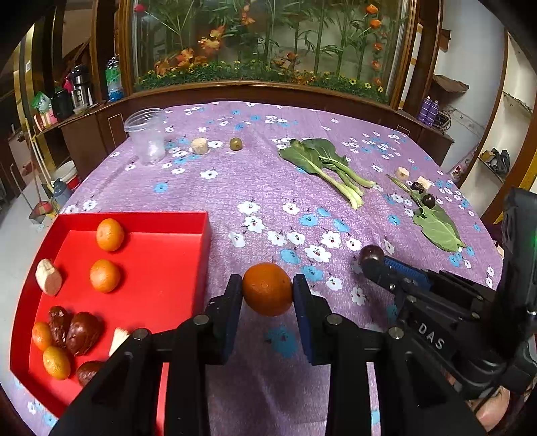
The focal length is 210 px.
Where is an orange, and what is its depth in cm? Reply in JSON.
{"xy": [267, 292], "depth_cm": 11.1}
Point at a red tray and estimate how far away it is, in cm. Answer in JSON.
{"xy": [163, 256], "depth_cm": 19.3}
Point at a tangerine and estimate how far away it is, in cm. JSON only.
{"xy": [105, 274], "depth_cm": 14.4}
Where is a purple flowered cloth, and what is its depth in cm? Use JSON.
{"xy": [269, 211], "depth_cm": 25.1}
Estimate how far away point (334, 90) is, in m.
1.047
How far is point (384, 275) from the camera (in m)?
0.139
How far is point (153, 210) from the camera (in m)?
0.236
